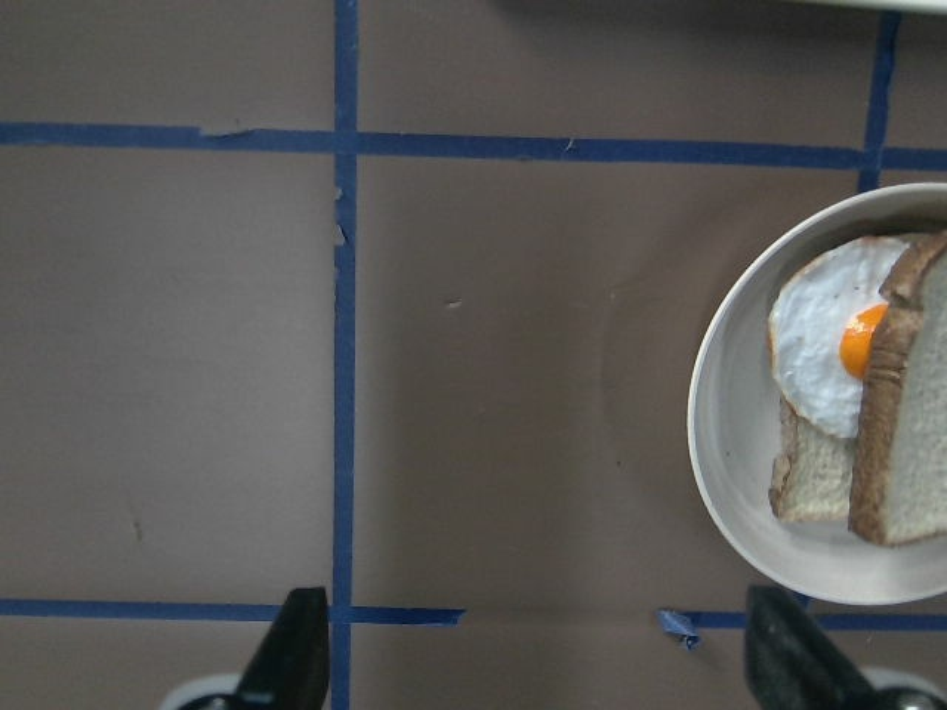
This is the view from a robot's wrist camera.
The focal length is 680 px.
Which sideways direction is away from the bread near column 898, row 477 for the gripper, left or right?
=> left
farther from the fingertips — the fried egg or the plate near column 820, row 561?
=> plate
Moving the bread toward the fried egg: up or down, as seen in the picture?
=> up
